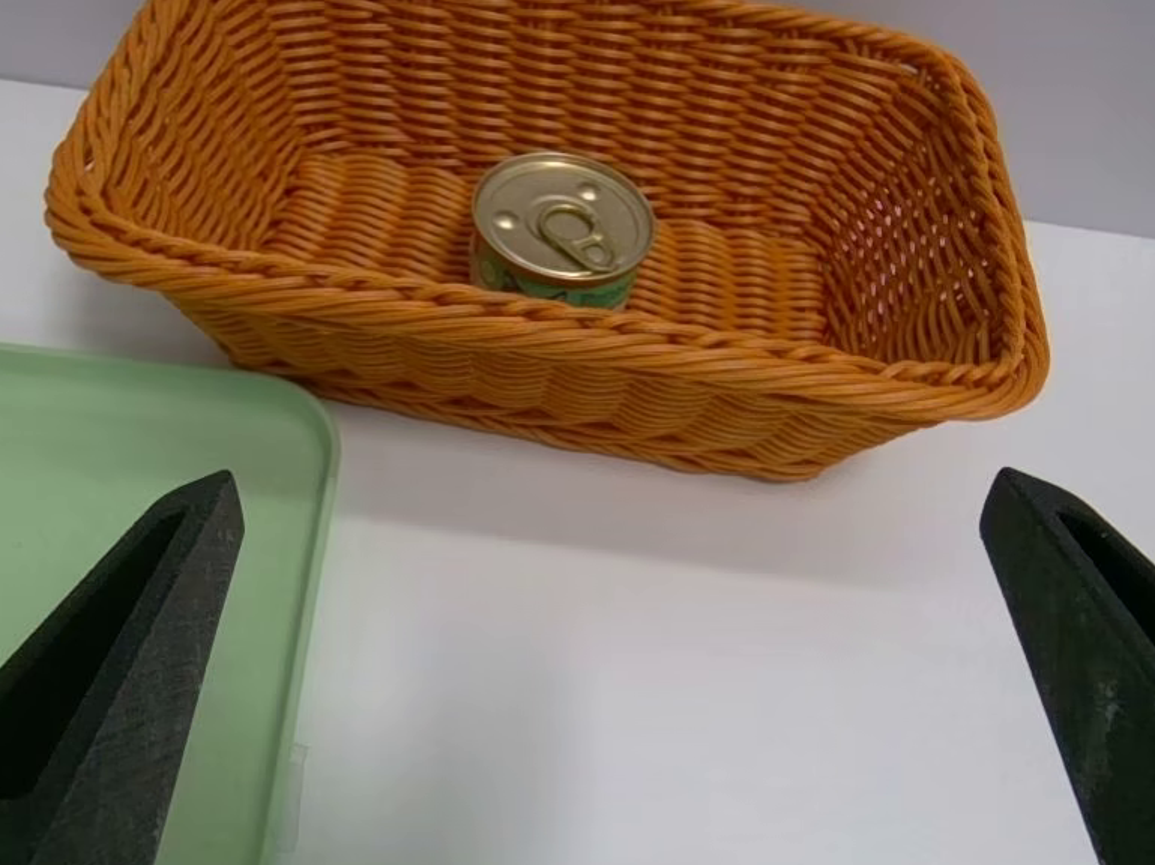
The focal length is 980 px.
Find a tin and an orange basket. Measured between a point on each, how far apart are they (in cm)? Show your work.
Tin: pixel (560, 230), depth ≈ 34.8 cm
Orange basket: pixel (533, 307), depth ≈ 26.7 cm
Difference across the image ≈ 4.8 cm
Depth difference = 34.8 - 26.7 = 8.1 cm
Straight-line distance = √(difference across the image² + depth difference²) = √(4.8² + 8.1²) = 9.4 cm
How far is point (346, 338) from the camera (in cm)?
29.7
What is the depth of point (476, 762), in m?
0.29
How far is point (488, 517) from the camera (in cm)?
33.6
